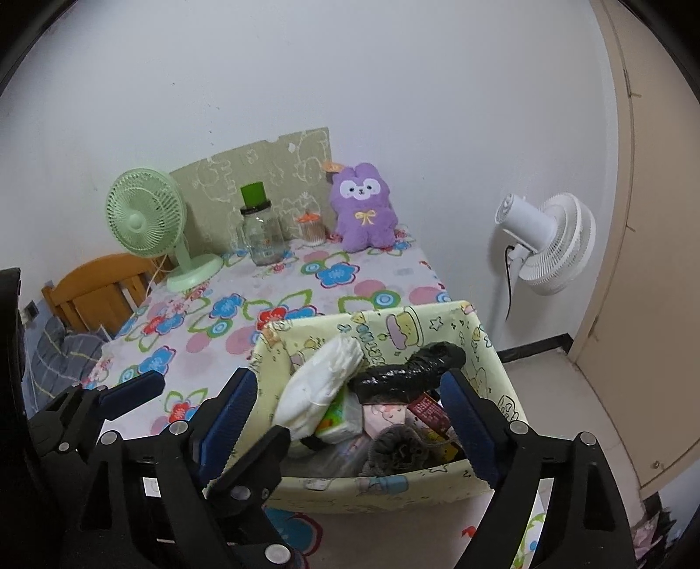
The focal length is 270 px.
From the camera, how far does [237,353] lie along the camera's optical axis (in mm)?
367

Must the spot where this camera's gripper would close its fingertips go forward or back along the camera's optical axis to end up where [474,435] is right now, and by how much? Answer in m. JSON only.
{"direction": "back", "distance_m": 0.055}

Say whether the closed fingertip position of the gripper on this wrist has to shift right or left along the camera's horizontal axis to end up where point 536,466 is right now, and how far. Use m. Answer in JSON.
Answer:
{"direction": "right", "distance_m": 0.050}

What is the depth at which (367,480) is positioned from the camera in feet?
0.396

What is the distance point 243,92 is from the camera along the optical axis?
0.481 meters

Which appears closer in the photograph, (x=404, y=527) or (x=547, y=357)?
(x=404, y=527)

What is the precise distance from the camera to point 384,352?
0.842 ft

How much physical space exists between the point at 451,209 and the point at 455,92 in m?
0.337

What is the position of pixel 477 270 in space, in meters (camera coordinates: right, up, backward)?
(0.416, 0.096, -0.796)

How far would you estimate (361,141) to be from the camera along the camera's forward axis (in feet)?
1.903

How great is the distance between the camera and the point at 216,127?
1.726ft

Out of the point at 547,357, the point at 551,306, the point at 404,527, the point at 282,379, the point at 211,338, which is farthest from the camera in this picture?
the point at 547,357

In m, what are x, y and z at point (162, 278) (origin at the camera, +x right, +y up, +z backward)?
(-0.587, 0.069, -0.703)

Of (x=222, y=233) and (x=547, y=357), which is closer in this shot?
(x=222, y=233)

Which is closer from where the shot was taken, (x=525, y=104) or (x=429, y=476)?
(x=429, y=476)

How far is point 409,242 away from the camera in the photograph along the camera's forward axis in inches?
23.15

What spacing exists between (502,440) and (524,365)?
1306mm

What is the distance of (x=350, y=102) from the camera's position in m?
0.521

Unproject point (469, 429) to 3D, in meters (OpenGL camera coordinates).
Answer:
(0.042, -0.044, -0.078)

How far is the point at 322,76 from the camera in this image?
478 millimetres

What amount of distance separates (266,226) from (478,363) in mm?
506

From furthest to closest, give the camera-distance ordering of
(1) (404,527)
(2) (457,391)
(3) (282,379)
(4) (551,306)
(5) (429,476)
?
(4) (551,306)
(3) (282,379)
(1) (404,527)
(5) (429,476)
(2) (457,391)

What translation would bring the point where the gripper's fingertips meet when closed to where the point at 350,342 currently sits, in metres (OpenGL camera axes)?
(0.001, 0.003, -0.083)

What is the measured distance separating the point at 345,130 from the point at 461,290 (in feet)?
1.981

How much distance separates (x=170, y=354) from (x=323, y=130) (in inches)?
23.18

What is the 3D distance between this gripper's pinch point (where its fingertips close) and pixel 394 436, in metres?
0.073

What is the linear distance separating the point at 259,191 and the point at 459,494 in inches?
23.46
